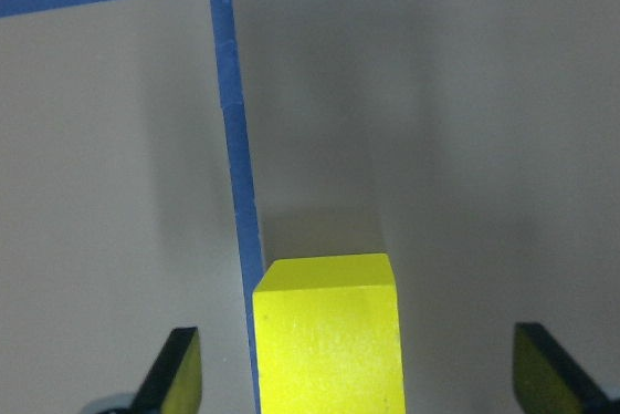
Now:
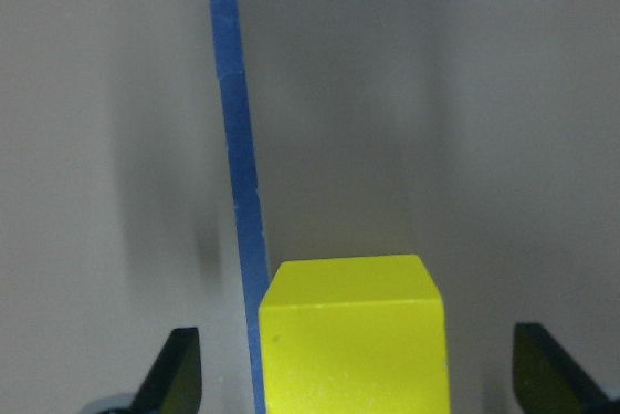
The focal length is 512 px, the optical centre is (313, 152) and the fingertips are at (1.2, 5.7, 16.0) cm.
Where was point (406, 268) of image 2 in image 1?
[376, 264]
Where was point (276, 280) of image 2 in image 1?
[268, 274]
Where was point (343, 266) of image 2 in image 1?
[325, 262]
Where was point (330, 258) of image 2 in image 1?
[316, 257]
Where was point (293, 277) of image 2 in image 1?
[282, 272]
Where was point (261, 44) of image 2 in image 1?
[257, 79]
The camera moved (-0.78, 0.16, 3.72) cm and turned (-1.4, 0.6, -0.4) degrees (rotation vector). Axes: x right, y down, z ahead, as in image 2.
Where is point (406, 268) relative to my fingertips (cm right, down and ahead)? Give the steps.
Match in image 1: (376, 264)
Lens distortion: small
Corrected for the turn = (376, 264) rotated by (1.4, -0.6, 0.4) degrees = (370, 251)
Shift in x = 370 - 406 = -36 px
Pixels from centre = 370 - 313 = 57 px
Depth = (focal length * move right - pixels from centre * move ahead) / shift = (512 * (-0.78) - 57 * 3.72) / (-36) = (-399.36 - 212.04) / (-36) = -611.4 / (-36) = 17.0 cm
Right of the camera = (x - centre x) * depth / focal length = (406 - 313) * 17.0 / 512 = 3.1 cm
Down from the camera = (y - centre y) * depth / focal length = (268 - 152) * 17.0 / 512 = 3.9 cm
From the fingertips = (right, down, depth) - fingertips = (3.1, 3.9, 17.0) - (1.2, 5.7, 16.0) = (1.9, -1.8, 1.0) cm
Would the fingertips close on that exact spot? maybe
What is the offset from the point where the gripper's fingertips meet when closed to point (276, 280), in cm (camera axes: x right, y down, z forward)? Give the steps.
Match in image 1: (268, 274)
Lens distortion: small
Corrected for the turn = (268, 274) rotated by (1.4, -0.6, 0.4) degrees = (262, 261)
Shift in y = 261 - 280 = -19 px
Pixels from centre = 261 - 152 = 109 px
Depth = (focal length * move down - pixels from centre * move ahead) / shift = (512 * 0.16 - 109 * 3.72) / (-19) = (81.92 - 405.48) / (-19) = -323.56 / (-19) = 17.0 cm
Right of the camera = (x - centre x) * depth / focal length = (276 - 313) * 17.0 / 512 = -1.2 cm
Down from the camera = (y - centre y) * depth / focal length = (280 - 152) * 17.0 / 512 = 4.2 cm
From the fingertips = (right, down, depth) - fingertips = (-1.2, 4.2, 17.0) - (1.2, 5.7, 16.0) = (-2.4, -1.5, 1.0) cm
Would the fingertips close on that exact spot? maybe
